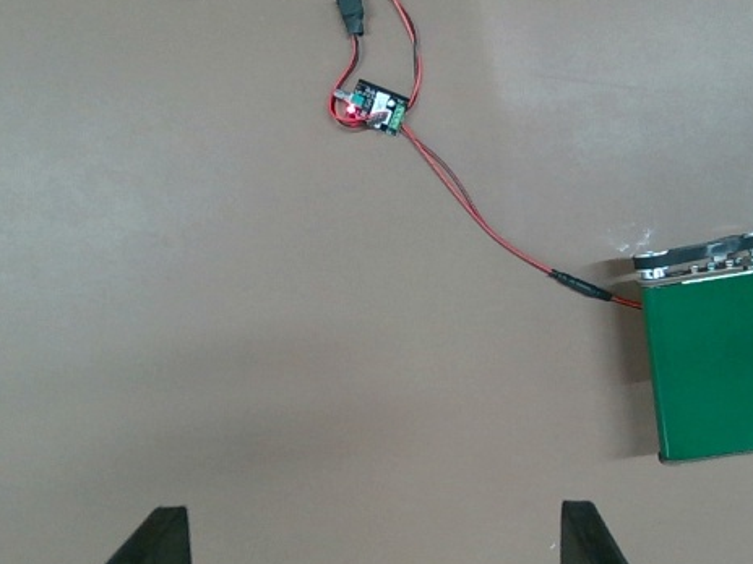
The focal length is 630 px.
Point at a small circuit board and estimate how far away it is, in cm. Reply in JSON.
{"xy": [375, 104], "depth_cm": 55.2}
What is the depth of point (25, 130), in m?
0.58
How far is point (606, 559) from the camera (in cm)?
12.0
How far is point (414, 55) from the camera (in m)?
0.56
